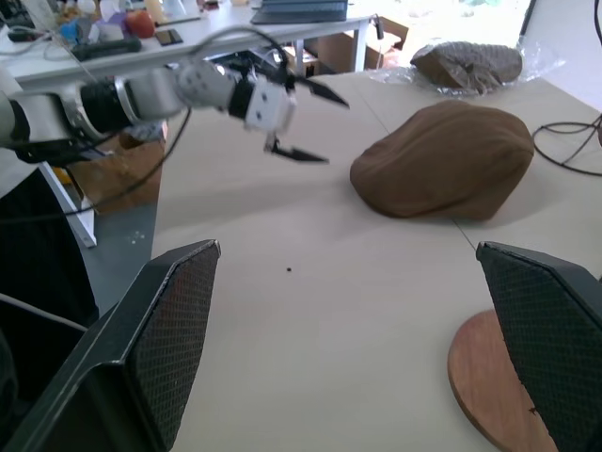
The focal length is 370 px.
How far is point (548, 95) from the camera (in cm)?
72.5
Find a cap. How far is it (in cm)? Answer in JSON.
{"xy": [442, 160], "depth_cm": 46.0}
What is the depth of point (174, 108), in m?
0.43
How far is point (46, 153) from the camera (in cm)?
40.5
